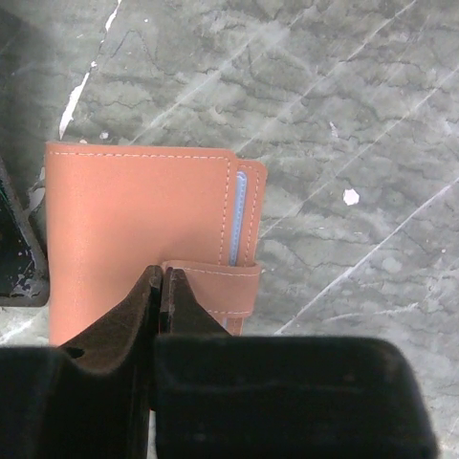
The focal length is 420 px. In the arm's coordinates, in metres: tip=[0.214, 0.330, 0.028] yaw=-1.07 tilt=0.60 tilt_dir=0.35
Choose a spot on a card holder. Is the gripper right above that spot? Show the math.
Card holder: pixel (149, 205)
Spot straight below the gripper: (163, 266)
Error right in the image ≈ -0.005 m
Error up in the image ≈ 0.023 m
Image right, in the arm's axes = (cos(yaw), sin(yaw)) = (cos(-1.07), sin(-1.07)) = (0.480, -0.877)
Image up, in the arm's axes = (-sin(yaw), cos(yaw)) = (0.877, 0.480)
Move = error right · image right + error up · image up = -0.005 · (0.480, -0.877) + 0.023 · (0.877, 0.480) = (0.018, 0.015) m
New position = tip + move = (0.214, 0.330) + (0.018, 0.015) = (0.232, 0.345) m
Distance to move = √(0.018² + 0.015²) = 0.023 m
Lined up (within 0.02 m)? 0.023 ≥ 0.02, so no
